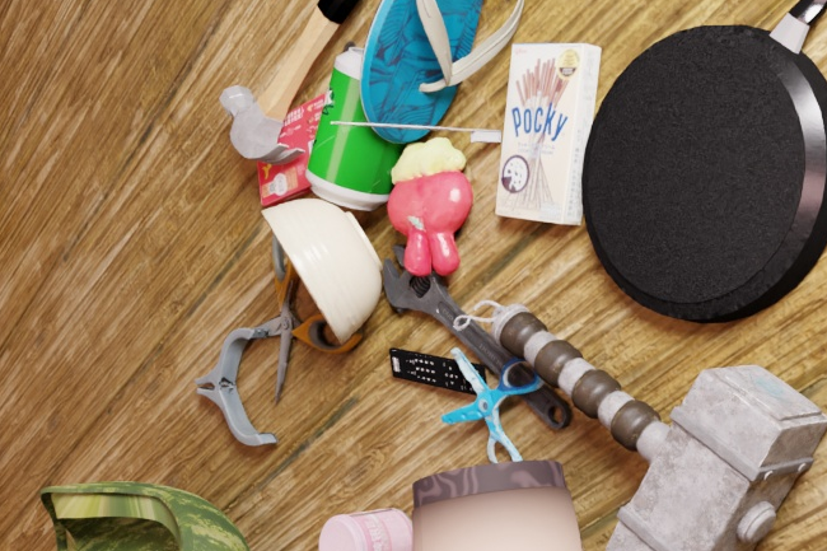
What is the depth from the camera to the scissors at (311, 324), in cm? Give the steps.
Edge pixels: (274, 234), (274, 399)
Real span across the view ≈ 18.1 cm
Span in the image = 399 − 234 = 165 px
Focal length ≈ 1170 px
Depth = focal length × real span ÷ span in the image = 1170 × 18.1 ÷ 165 = 128.3 cm
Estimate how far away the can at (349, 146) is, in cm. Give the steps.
Edge pixels: (363, 48), (323, 199)
Real span across the view ≈ 15.1 cm
Span in the image = √((363 − 323)² + (199 − 48)²) = 156 px
Depth = focal length × real span ÷ span in the image = 1170 × 15.1 ÷ 156 = 113.2 cm
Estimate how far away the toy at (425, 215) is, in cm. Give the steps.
Edge pixels: (429, 138), (429, 275)
Real span across the view ≈ 12.7 cm
Span in the image = 275 − 138 = 137 px
Depth = focal length × real span ÷ span in the image = 1170 × 12.7 ÷ 137 = 108.5 cm
